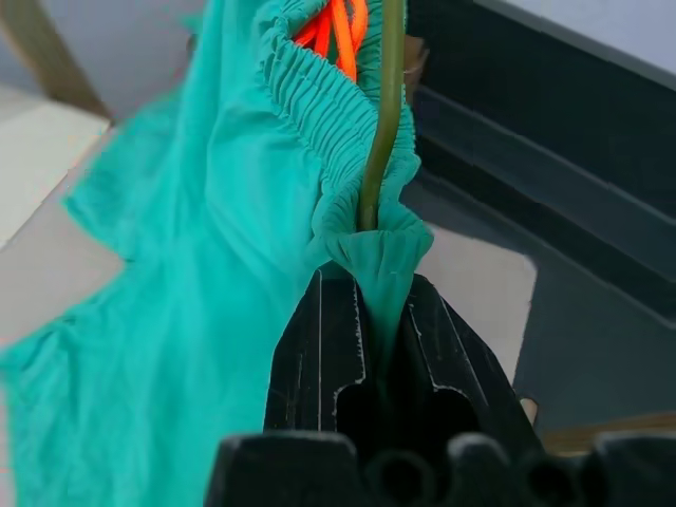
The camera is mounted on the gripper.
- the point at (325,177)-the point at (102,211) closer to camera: point at (325,177)
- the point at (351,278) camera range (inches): 3.0
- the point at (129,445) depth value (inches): 9.2
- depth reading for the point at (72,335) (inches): 10.7
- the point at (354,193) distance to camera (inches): 3.3
